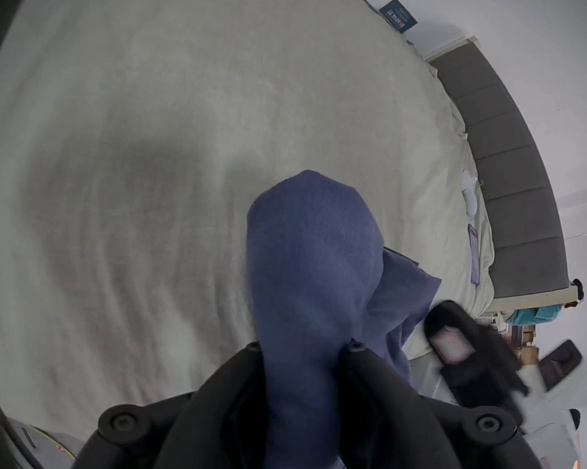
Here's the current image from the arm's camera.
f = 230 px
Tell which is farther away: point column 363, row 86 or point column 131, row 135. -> point column 363, row 86
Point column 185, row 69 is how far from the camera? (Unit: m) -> 0.135 m
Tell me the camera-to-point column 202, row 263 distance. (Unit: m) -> 0.133 m
